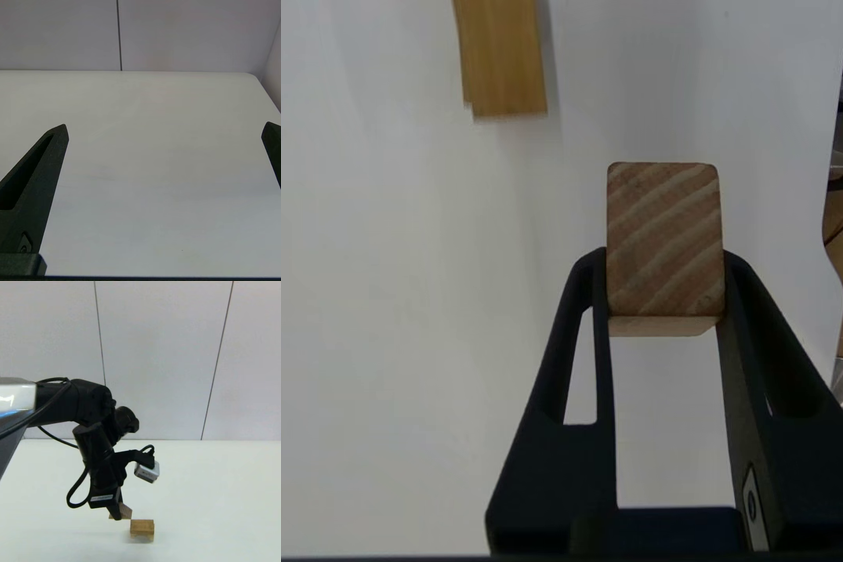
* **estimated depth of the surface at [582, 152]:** 25.7 centimetres
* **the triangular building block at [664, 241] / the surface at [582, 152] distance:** 16.3 centimetres
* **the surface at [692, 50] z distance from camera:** 23.6 centimetres
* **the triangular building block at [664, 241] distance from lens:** 10.4 centimetres
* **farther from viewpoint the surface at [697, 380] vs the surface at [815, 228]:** the surface at [697, 380]
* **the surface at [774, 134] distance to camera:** 25.5 centimetres
